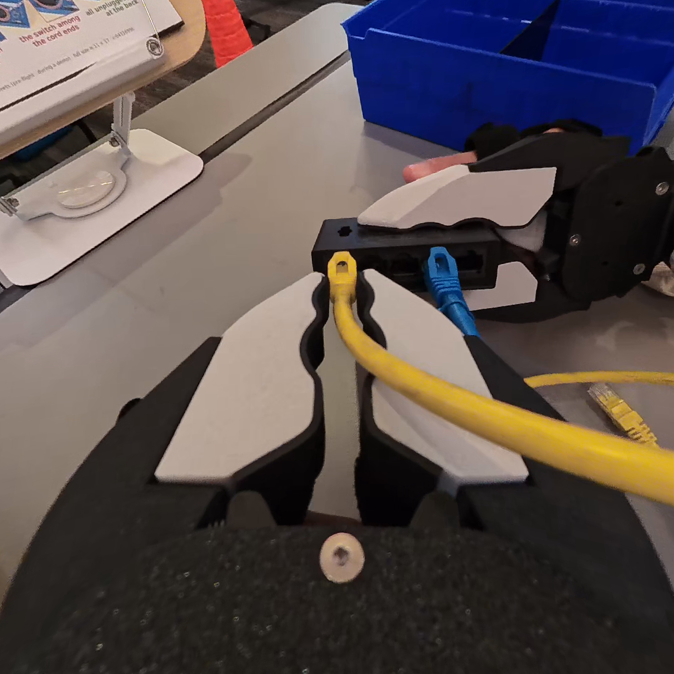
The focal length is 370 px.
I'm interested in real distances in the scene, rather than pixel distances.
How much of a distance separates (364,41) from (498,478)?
412mm

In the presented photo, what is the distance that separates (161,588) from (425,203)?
15.9cm

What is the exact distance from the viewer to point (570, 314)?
10.46 inches

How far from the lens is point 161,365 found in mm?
292

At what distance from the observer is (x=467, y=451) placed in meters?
0.068

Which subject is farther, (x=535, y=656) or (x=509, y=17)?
(x=509, y=17)

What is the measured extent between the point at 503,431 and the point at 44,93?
1.186 ft

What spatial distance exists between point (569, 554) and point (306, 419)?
0.153 ft

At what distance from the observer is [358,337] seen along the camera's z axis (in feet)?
0.311

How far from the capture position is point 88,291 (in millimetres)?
342

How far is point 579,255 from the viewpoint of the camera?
0.176 m

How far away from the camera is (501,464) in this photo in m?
0.066

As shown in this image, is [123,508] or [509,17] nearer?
[123,508]

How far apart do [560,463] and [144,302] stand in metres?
0.343

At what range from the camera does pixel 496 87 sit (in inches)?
11.40

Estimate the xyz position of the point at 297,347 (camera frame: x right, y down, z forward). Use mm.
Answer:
(-9, 2, 91)

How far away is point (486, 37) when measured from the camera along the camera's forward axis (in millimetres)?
424

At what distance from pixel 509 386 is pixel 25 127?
1.178 feet

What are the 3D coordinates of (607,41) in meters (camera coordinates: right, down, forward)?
(0.293, -0.321, 0.358)

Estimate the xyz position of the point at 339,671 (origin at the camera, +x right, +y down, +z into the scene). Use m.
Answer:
(0.000, 0.036, 0.044)
